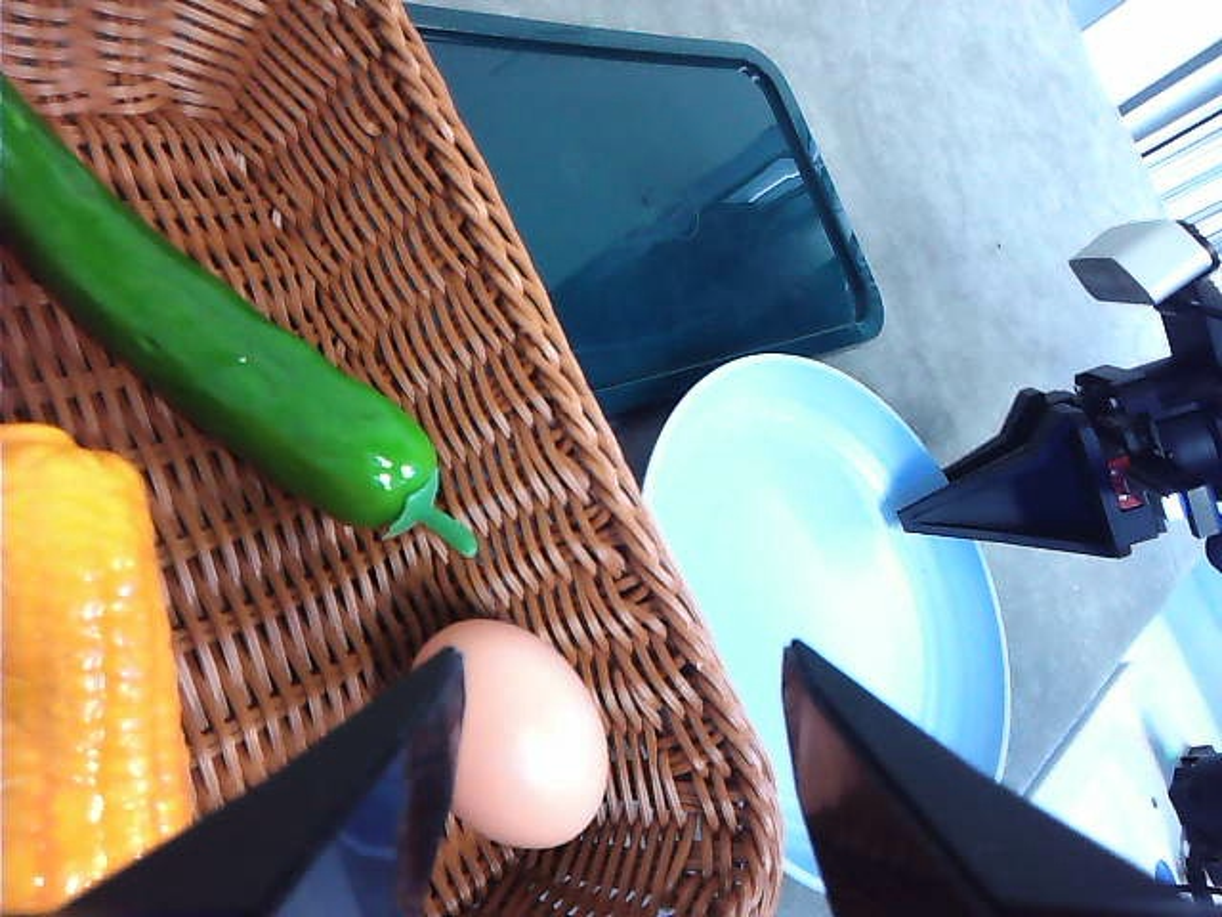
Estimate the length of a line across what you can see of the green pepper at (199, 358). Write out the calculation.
Physical size: about 3.0 cm
Edge pixels: (167, 398), (247, 302)
Size in the image = sqrt((247 - 167)^2 + (398 - 302)^2) = 125 px
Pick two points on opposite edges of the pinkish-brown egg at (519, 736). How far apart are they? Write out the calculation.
Physical size: about 5.6 cm
Edge pixels: (491, 622), (547, 846)
Size in the image = sqrt((547 - 491)^2 + (846 - 622)^2) = 231 px
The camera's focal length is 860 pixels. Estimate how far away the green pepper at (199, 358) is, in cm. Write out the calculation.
Distance = focal length * physical size / size in the image = 860 * 3.0 / 125 = 20.6 cm
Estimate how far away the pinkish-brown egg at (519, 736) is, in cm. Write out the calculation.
Distance = focal length * physical size / size in the image = 860 * 5.6 / 231 = 20.8 cm
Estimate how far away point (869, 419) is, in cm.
39.6
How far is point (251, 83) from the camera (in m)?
0.25
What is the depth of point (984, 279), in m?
0.55
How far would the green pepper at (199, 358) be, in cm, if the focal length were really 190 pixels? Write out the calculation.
Distance = focal length * physical size / size in the image = 190 * 3.0 / 125 = 4.6 cm
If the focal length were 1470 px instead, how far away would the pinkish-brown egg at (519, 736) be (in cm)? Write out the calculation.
Distance = focal length * physical size / size in the image = 1470 * 5.6 / 231 = 35.6 cm
